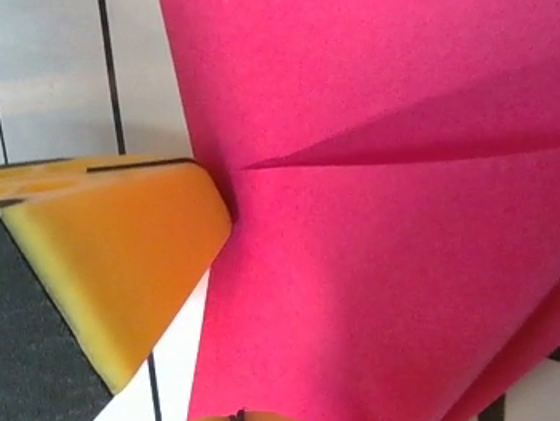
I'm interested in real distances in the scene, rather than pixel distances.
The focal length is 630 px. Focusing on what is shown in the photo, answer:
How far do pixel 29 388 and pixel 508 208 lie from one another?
0.08 metres

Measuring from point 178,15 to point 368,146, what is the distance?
52mm

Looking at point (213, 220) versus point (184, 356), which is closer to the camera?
point (213, 220)

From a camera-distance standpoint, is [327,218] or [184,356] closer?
[327,218]

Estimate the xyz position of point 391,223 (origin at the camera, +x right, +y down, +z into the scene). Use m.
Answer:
(0.015, 0.002, 0.091)

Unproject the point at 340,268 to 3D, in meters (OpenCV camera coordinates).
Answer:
(0.009, 0.009, 0.101)

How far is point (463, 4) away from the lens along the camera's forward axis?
3.02 inches

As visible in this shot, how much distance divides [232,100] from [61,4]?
0.08 metres

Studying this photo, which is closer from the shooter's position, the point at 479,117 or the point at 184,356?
the point at 479,117

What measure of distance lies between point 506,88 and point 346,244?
0.03m

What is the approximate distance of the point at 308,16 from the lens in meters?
0.10

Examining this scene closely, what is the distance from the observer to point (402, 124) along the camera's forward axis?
3.43 inches

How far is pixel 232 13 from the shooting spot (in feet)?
0.36

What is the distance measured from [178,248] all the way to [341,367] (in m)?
0.03

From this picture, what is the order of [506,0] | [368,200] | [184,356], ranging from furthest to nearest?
[184,356] > [368,200] > [506,0]

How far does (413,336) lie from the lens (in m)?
0.09

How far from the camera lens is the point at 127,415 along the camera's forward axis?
0.19 m

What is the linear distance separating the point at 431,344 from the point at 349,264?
0.056 feet

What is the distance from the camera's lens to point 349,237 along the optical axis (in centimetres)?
9.8

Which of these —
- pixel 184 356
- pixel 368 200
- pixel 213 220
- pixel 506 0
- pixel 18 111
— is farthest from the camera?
pixel 18 111

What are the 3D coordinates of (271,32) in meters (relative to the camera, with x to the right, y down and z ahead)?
(-0.002, -0.029, 0.103)

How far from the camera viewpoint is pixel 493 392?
0.276 ft

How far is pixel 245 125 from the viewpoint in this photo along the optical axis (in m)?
0.11
